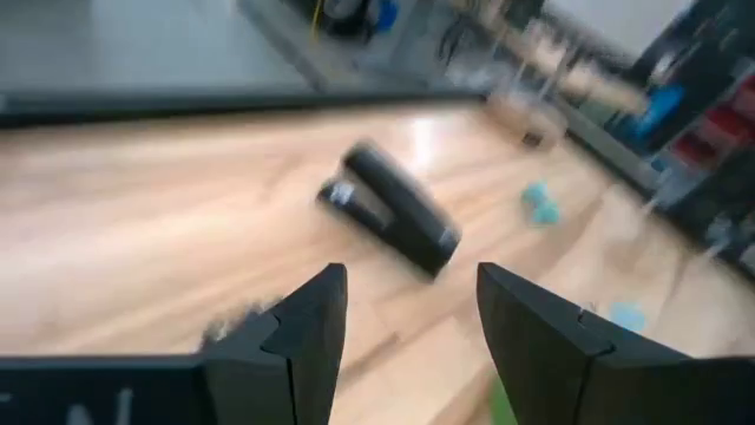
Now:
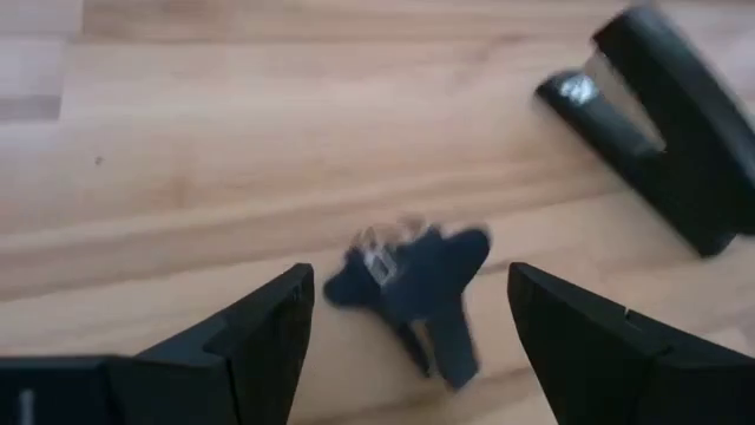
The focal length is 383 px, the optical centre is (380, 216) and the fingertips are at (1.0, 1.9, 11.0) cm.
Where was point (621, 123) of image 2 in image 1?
[371, 209]
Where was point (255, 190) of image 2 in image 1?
[119, 310]
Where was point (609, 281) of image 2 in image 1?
[379, 310]
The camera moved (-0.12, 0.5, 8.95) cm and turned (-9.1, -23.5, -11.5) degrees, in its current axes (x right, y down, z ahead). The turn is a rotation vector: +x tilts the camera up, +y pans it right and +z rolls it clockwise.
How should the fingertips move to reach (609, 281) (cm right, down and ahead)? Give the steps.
In image 1: (379, 310)
Lens distortion: small
Corrected for the turn = (379, 310) rotated by (9.1, 23.5, 11.5) degrees = (528, 266)
Shift in x = 528 − 609 = -81 px
Pixels from centre = 528 − 380 = 148 px
Depth = (focal length × move right − pixels from centre × move ahead) / shift = (383 × (-0.12) − 148 × 8.95) / (-81) = (-45.96 − 1324.6) / (-81) = -1370.56 / (-81) = 16.9 cm
Right of the camera = (x − centre x) × depth / focal length = (609 − 380) × 16.9 / 383 = 10.1 cm
Down from the camera = (y − centre y) × depth / focal length = (281 − 216) × 16.9 / 383 = 2.9 cm
Offset = (right, down, depth) − fingertips = (10.1, 2.9, 16.9) − (1.0, 1.9, 11.0) = (9.1, 1.0, 5.9) cm
If I closed now, would that point be between the fingertips? no
